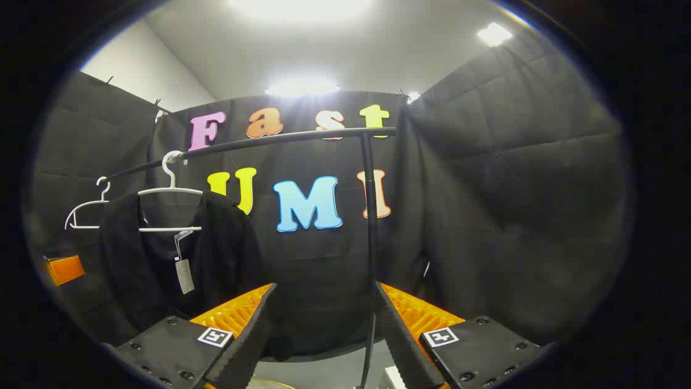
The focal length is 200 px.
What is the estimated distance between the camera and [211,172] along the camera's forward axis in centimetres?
93.3

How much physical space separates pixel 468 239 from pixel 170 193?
5.199 feet

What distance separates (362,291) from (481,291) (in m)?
0.65

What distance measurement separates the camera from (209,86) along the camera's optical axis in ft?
7.01

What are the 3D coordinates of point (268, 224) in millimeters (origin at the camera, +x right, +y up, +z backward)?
(-397, -174, -952)

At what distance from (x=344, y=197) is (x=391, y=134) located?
701 millimetres

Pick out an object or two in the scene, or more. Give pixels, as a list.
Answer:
- bare hanger (81, 213)

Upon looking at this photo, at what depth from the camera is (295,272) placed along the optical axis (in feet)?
3.05

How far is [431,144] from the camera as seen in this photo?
1.03 m

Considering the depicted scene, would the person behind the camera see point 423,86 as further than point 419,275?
Yes

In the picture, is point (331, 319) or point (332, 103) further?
point (332, 103)

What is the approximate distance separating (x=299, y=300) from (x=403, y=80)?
3.27 meters

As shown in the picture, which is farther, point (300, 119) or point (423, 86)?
point (423, 86)

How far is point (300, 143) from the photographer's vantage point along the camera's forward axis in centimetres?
105.2

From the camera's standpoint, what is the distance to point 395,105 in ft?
4.17

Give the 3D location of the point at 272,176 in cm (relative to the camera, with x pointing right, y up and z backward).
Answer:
(-38.6, 11.2, -99.8)

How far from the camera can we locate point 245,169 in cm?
96.7

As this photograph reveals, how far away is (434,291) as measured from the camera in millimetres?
920
